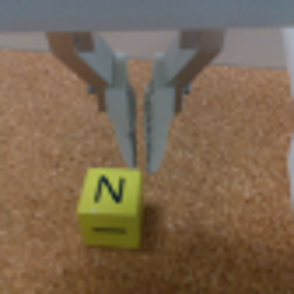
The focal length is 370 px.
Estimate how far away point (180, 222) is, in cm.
24.0
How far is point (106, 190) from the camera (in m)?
0.217
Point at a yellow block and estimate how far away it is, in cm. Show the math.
Position in the image: (110, 208)
Edges: (110, 169), (110, 243)
Size in the image = 243 − 169 = 74 px
Physical size ≈ 4.4 cm
Depth = focal length × physical size / size in the image = 370 × 4.4 / 74 = 22.0 cm
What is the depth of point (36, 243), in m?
0.232
